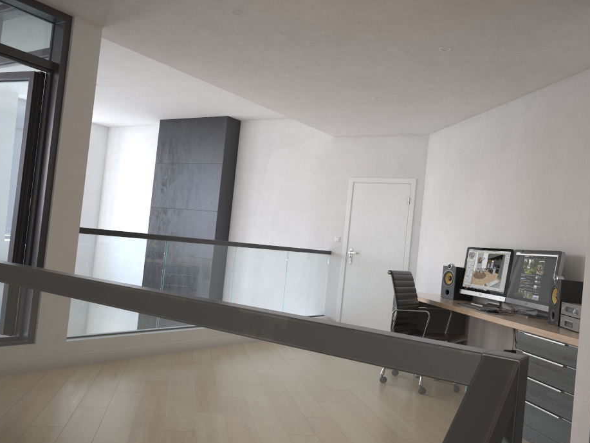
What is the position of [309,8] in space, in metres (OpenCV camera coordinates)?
(0.10, -1.41, 3.79)

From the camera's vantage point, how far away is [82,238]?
4.66 m

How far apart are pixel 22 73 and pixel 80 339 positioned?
3.73 m

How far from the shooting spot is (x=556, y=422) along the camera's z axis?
11.2 ft

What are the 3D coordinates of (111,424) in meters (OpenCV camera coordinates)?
(-0.40, 0.45, 1.25)

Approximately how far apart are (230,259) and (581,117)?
11.9ft

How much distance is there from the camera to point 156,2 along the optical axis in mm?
3962

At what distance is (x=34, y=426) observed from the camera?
1.41m

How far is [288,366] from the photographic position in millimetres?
1010

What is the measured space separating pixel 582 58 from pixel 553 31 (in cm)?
58

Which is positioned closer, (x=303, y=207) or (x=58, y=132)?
(x=58, y=132)

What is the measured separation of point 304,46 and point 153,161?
6.14 meters

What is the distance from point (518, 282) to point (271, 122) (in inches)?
195

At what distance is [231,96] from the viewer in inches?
297

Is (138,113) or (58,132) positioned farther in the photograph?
(138,113)

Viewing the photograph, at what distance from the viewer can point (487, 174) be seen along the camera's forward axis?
5.71 m

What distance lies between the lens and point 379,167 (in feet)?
25.0

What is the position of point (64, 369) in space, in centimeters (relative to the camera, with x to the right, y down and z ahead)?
(-55, 35, 136)

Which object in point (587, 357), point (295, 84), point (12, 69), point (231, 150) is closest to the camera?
point (587, 357)

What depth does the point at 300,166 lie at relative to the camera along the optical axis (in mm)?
8320

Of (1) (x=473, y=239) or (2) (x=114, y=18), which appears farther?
(1) (x=473, y=239)

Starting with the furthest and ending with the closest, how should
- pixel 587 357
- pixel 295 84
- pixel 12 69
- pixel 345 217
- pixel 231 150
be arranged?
pixel 231 150, pixel 345 217, pixel 295 84, pixel 12 69, pixel 587 357

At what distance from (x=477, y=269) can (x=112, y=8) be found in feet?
12.6
